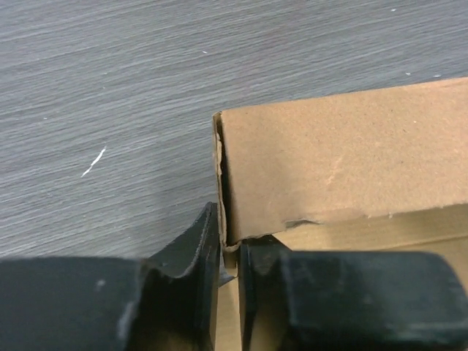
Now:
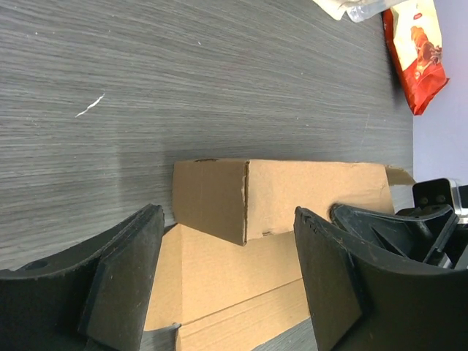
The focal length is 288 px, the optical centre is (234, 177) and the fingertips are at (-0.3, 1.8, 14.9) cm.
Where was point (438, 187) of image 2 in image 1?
out of view
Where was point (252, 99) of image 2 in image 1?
[304, 80]
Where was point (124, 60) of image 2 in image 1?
[122, 106]
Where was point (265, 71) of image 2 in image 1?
[316, 38]
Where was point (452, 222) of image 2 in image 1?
out of view
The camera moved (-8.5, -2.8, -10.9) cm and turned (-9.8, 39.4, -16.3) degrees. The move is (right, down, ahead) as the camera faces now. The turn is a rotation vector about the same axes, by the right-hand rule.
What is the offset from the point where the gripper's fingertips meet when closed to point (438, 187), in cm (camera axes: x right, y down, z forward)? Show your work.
In image 1: out of view, so can't triangulate
Depth by eye ~ 29.4 cm
Right of the camera ~ 21.1 cm
Down from the camera ~ 1.1 cm
From the fingertips = (right, down, depth) - fingertips = (21.1, 1.1, 29.4) - (-0.3, 1.8, 14.9) = (21.4, -0.7, 14.5) cm
Between the fingers? no
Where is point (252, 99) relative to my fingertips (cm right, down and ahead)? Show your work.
In image 1: (304, 80)
Lens distortion: small
Without the rotation = (304, 80) rotated by (9.8, -39.4, 16.3) degrees = (133, 11)
Disparity in x = 133 - 252 = -119 px
Pixels from centre = 133 - 234 = -101 px
Depth = (focal length * move right - pixels from centre * move ahead) / disparity = (288 * (-8.5) - (-101) * (-10.9)) / (-119) = (-2448 - 1100.9) / (-119) = -3548.9 / (-119) = 29.8 cm
Right of the camera = (x - centre x) * depth / focal length = (252 - 234) * 29.8 / 288 = 1.9 cm
Down from the camera = (y - centre y) * depth / focal length = (99 - 177) * 29.8 / 288 = -8.1 cm
From the fingertips = (right, down, depth) - fingertips = (1.9, -8.1, 29.8) - (-0.3, 1.8, 14.9) = (2.2, -9.9, 14.9) cm
Between the fingers? no
